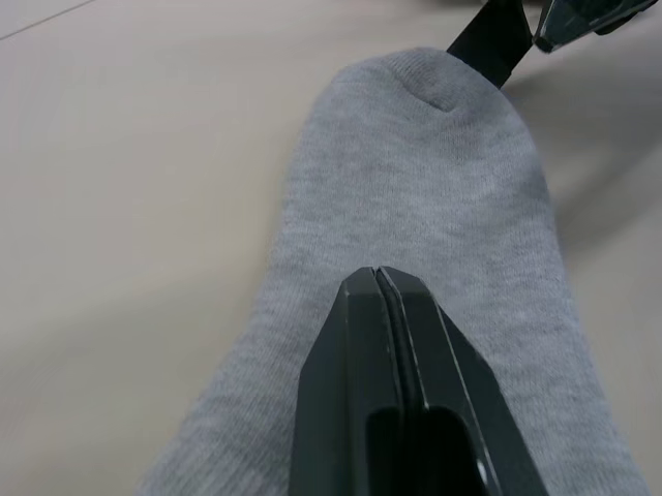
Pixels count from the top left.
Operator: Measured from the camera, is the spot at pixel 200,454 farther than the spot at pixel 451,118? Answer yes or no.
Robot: no
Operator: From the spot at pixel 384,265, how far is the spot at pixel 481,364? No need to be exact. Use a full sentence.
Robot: The 3D distance between the spot at pixel 384,265 and the spot at pixel 481,364 comes to 40 mm.
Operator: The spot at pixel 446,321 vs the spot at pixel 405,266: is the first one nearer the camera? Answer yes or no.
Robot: yes
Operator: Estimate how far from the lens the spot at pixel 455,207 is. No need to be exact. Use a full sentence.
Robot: Measured from the camera, the spot at pixel 455,207 is 118 mm away.
